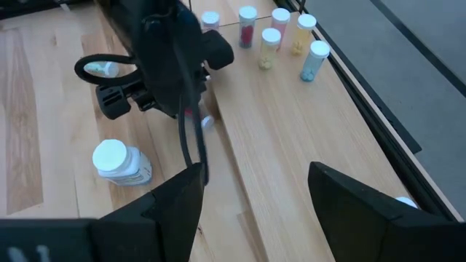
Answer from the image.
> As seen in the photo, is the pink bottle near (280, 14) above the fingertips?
Yes.
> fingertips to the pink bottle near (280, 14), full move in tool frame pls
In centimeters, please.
Right 5.1 cm, up 9.6 cm and forward 28.3 cm.
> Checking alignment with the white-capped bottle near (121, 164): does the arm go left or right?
Left.
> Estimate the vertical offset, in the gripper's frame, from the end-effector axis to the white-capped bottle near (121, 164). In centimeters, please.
Down 7.3 cm.
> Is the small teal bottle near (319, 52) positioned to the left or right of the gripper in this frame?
Right.
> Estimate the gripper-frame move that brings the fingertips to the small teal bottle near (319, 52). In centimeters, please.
Right 9.8 cm, up 4.5 cm and forward 23.6 cm.
